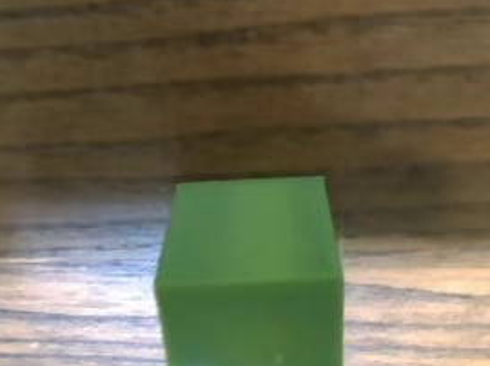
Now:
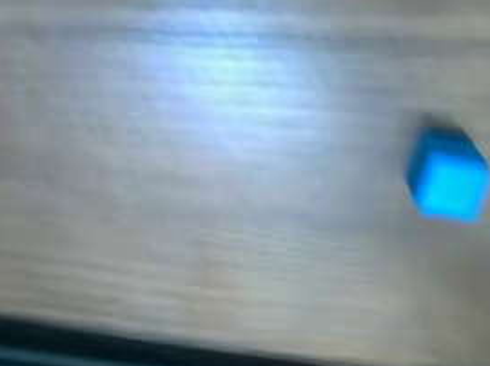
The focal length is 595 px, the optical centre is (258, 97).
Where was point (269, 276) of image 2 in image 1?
out of view
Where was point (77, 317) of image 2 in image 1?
out of view
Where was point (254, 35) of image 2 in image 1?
out of view
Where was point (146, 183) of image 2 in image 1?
out of view
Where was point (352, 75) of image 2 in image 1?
out of view
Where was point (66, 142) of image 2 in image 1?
out of view
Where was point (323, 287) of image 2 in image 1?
out of view
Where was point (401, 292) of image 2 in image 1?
out of view
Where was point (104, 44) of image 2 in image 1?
out of view
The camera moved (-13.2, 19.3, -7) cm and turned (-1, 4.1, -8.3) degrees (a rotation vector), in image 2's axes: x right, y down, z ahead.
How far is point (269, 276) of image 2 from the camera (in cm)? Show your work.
Same point in image 1: out of view, so can't triangulate
Depth ≈ 29.1 cm
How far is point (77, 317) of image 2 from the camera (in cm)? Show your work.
Same point in image 1: out of view, so can't triangulate
Depth ≈ 30.1 cm
